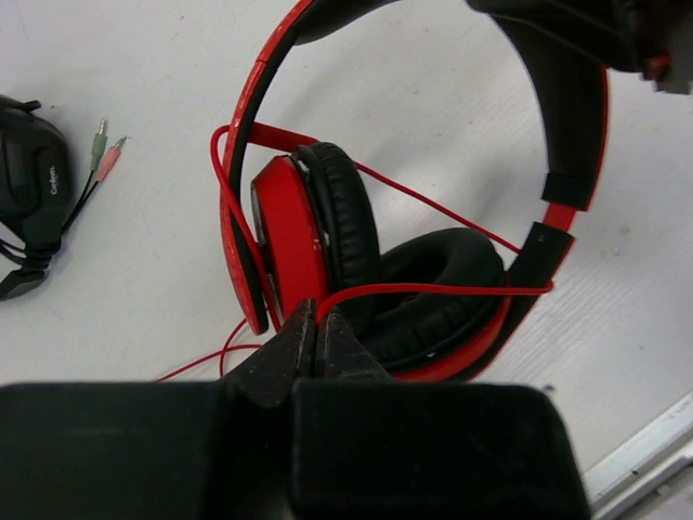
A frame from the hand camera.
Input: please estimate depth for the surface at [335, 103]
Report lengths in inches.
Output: 13.3
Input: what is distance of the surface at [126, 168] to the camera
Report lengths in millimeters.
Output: 381
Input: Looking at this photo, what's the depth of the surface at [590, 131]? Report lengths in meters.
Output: 0.192
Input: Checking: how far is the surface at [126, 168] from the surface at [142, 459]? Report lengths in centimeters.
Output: 40.4
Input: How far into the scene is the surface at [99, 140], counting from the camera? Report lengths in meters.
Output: 0.380
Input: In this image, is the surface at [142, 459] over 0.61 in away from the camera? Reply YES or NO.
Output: YES.
